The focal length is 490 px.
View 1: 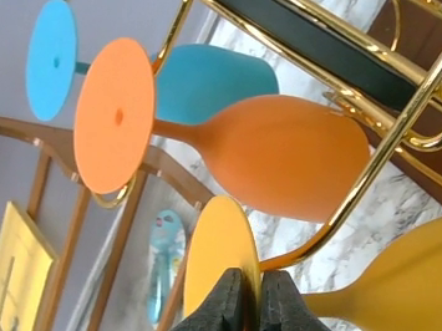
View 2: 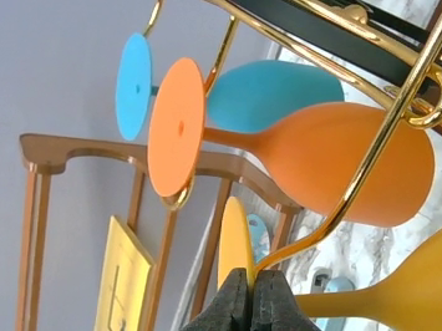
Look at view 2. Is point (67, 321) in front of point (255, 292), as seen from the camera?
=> No
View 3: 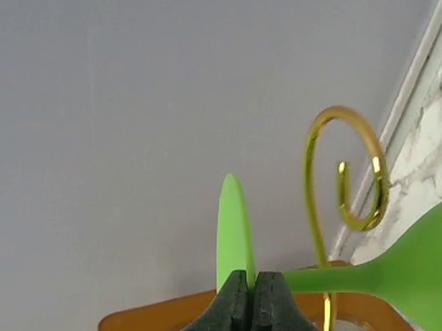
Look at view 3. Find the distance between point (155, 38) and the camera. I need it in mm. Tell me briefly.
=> Along the camera's viewing axis, point (155, 38) is 374 millimetres out.
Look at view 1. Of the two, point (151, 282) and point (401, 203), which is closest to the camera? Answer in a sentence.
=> Checking point (151, 282) against point (401, 203), the one with less depth is point (401, 203).
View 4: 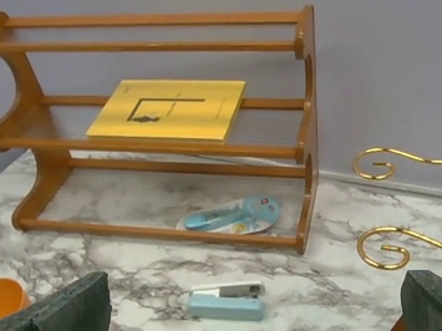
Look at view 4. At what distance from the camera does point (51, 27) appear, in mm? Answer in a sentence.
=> Relative to the camera, point (51, 27) sits at a depth of 792 millimetres.
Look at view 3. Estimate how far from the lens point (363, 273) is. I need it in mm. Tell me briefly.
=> The image puts point (363, 273) at a depth of 166 millimetres.
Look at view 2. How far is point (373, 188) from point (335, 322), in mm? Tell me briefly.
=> Straight-line distance, point (373, 188) to point (335, 322): 274 millimetres.
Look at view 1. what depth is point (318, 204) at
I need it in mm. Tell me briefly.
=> Point (318, 204) is at a depth of 298 millimetres.
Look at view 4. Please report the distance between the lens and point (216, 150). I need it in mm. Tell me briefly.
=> The scene depth at point (216, 150) is 693 millimetres.
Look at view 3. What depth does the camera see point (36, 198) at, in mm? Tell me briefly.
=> In camera coordinates, point (36, 198) has a depth of 422 millimetres.
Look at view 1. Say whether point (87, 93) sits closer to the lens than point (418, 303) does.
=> No
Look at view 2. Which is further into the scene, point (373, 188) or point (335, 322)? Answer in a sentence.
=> Between point (373, 188) and point (335, 322), the one lying at greater depth is point (335, 322).
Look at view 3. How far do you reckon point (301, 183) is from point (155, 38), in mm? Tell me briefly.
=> The Euclidean distance from point (301, 183) to point (155, 38) measures 234 millimetres.
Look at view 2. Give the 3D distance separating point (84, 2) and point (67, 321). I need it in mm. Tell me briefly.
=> The distance separating point (84, 2) and point (67, 321) is roughly 516 millimetres.
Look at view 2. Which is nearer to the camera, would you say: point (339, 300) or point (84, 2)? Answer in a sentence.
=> Of point (339, 300) and point (84, 2), nearest the camera position is point (339, 300).
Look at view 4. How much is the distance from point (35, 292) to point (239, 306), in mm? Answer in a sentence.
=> The segment joining point (35, 292) and point (239, 306) has a length of 322 millimetres.
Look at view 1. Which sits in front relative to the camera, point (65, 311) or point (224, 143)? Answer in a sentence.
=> Between point (65, 311) and point (224, 143), the one more in the foreground is point (224, 143).
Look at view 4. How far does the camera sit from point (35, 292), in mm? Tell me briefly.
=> The distance between the lens and point (35, 292) is 750 millimetres.
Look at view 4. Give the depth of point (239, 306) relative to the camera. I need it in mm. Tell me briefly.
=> The z-distance from the camera to point (239, 306) is 634 millimetres.
